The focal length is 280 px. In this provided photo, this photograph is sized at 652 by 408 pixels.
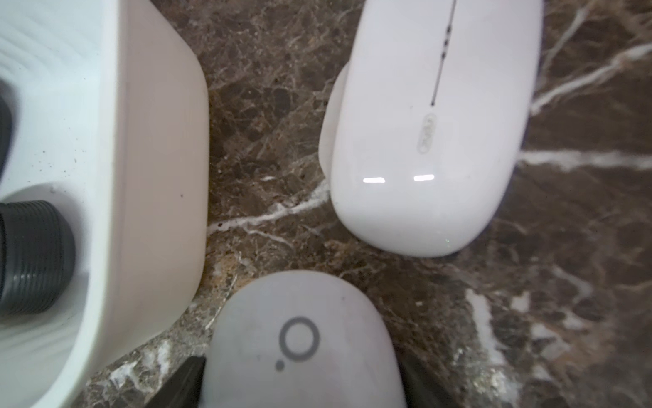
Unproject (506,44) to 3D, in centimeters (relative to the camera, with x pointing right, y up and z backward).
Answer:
(5.4, 4.5, -9.2)

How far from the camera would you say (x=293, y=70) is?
0.440ft

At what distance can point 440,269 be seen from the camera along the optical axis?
116 millimetres

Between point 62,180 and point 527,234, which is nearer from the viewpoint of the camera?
point 527,234

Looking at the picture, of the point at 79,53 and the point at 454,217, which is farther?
the point at 79,53

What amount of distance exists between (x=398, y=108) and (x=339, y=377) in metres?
0.074

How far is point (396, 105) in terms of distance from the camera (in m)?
0.091

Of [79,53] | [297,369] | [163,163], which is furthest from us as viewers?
[79,53]

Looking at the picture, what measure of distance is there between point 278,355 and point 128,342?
5.7 cm

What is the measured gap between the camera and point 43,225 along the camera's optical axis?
13.2 cm

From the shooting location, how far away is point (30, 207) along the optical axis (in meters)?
0.134

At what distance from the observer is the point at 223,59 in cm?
14.2

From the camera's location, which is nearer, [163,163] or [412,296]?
[163,163]

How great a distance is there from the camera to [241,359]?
0.236 feet

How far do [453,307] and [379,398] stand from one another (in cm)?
5.5

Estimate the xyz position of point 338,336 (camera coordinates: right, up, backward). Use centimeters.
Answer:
(0.3, -3.4, -7.6)

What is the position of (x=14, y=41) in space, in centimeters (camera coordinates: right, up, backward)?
(-17.4, 8.5, -14.0)

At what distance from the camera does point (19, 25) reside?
131 millimetres

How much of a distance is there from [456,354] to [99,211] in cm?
12.9

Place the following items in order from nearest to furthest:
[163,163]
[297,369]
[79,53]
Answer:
[297,369]
[163,163]
[79,53]

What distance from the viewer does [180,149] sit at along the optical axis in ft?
0.340

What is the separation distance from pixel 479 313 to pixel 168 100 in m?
0.137

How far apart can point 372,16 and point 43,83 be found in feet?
0.685
